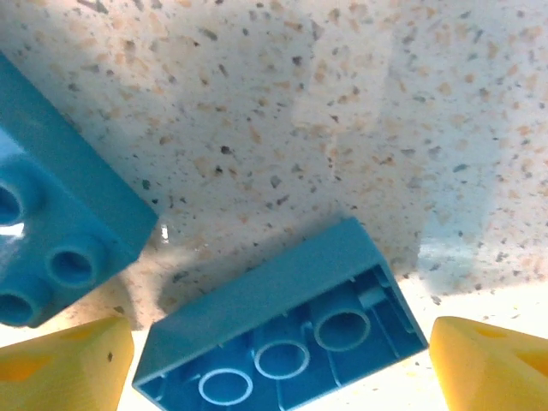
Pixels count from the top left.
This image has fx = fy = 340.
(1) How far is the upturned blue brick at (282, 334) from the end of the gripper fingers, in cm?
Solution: 1.2 centimeters
